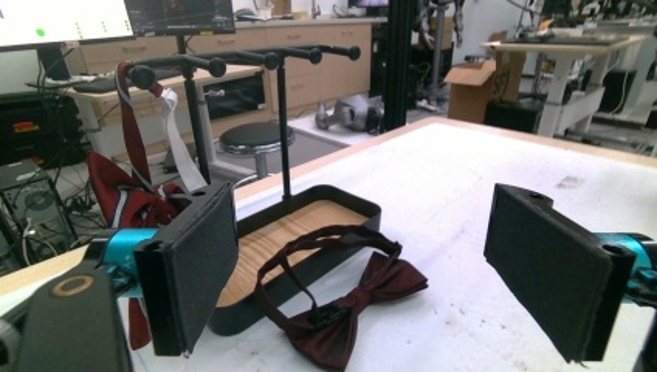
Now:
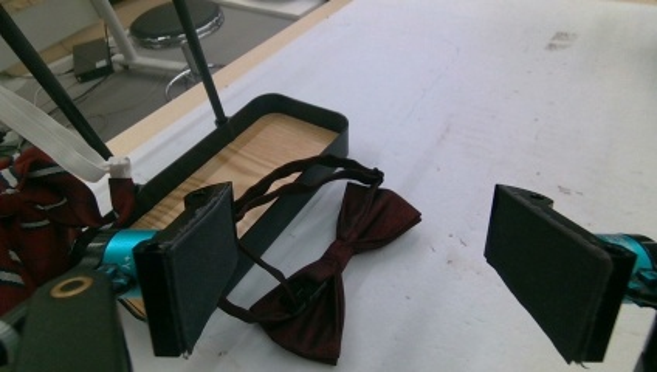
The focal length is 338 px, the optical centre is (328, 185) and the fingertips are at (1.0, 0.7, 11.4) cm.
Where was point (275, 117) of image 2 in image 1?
[326, 202]
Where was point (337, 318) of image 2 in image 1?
[349, 339]
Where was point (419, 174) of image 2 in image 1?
[433, 258]
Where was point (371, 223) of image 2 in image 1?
[387, 281]
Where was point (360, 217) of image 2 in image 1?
[378, 274]
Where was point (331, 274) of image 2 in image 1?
[349, 306]
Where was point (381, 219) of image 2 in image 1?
[396, 280]
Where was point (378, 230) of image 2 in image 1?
[392, 286]
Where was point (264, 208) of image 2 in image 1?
[310, 252]
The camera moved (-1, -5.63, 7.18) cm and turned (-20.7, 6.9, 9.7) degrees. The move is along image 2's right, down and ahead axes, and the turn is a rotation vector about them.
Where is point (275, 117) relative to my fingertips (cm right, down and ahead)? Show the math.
Match in image 1: (326, 202)
Lens distortion: small
With the camera's turn undone = (326, 202) rotated by (20.7, -6.9, -9.7) degrees = (276, 80)
Disparity in y = 80 - 117 = -37 px
Pixels from centre = 80 - 185 = -105 px
Depth = (focal length * move down - pixels from centre * move ahead) / disparity = (338 * (-5.63) - (-105) * 7.18) / (-37) = (-1902.94 - (-753.9)) / (-37) = -1149.04 / (-37) = 31.1 cm
Right of the camera ≈ -5.0 cm
Down from the camera ≈ -6.4 cm
Offset = (right, down, depth) - fingertips = (-5.0, -6.4, 31.1) - (1.0, 0.7, 11.4) = (-6.0, -7.1, 19.7) cm
Would closing now pinch that exact spot? no
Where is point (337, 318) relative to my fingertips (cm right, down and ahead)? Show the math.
Match in image 1: (349, 339)
Lens distortion: small
With the camera's turn undone = (349, 339) rotated by (20.7, -6.9, -9.7) degrees = (321, 206)
Disparity in y = 206 - 318 = -112 px
Pixels from centre = 206 - 185 = 21 px
Depth = (focal length * move down - pixels from centre * move ahead) / disparity = (338 * (-5.63) - 21 * 7.18) / (-112) = (-1902.94 - 150.78) / (-112) = -2053.72 / (-112) = 18.3 cm
Right of the camera = (x - centre x) * depth / focal length = (337 - 328) * 18.3 / 338 = 0.5 cm
Down from the camera = (y - centre y) * depth / focal length = (318 - 185) * 18.3 / 338 = 7.2 cm
Offset = (right, down, depth) - fingertips = (0.5, 7.2, 18.3) - (1.0, 0.7, 11.4) = (-0.5, 6.5, 6.9) cm
Would closing now pinch that exact spot? no
